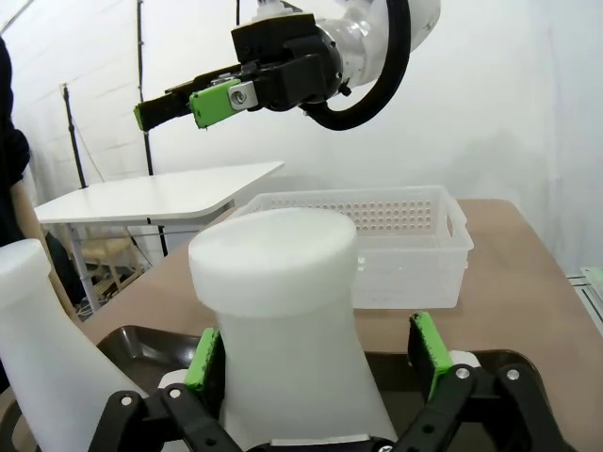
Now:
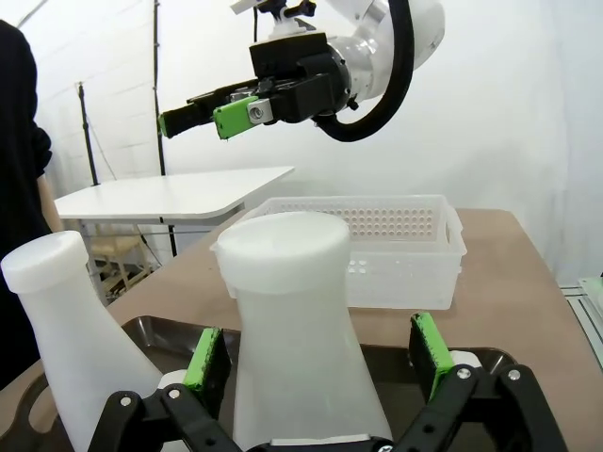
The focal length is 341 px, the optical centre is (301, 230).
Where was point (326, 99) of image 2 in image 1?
[316, 82]
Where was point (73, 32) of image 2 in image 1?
[57, 34]
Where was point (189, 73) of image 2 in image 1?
[175, 71]
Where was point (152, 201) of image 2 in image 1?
[139, 201]
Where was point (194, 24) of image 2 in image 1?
[178, 21]
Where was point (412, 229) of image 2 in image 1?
[410, 222]
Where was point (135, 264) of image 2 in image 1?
[126, 266]
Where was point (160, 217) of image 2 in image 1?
[148, 218]
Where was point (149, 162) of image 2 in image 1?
[137, 162]
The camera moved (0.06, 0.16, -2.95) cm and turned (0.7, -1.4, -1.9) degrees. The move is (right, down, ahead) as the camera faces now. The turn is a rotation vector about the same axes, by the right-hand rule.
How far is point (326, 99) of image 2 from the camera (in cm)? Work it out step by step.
Match in image 1: (316, 82)
Lens distortion: too large to triangulate
Depth ≈ 26.6 cm
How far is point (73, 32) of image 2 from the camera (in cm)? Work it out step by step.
Match in image 1: (57, 34)
Lens distortion: too large to triangulate
Depth ≈ 197.3 cm
